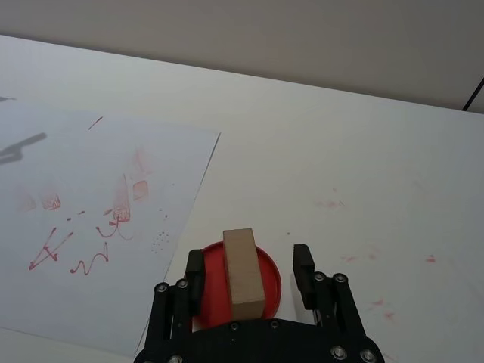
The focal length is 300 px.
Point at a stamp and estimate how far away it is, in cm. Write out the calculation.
Position in the image: (243, 272)
Opposite edges: (228, 276), (260, 271)
Apparent size = √((260 − 228)² + (276 − 271)²) = 32 px
True size ≈ 1.7 cm
Distance from the camera = focal length × true size / apparent size = 300 × 1.7 / 32 = 15.9 cm
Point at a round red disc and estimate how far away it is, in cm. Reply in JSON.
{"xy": [271, 284], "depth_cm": 18.9}
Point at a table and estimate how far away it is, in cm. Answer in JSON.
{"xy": [362, 174], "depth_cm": 27.7}
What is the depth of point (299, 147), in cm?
29.4
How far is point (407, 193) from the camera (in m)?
0.266
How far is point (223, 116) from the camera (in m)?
0.314
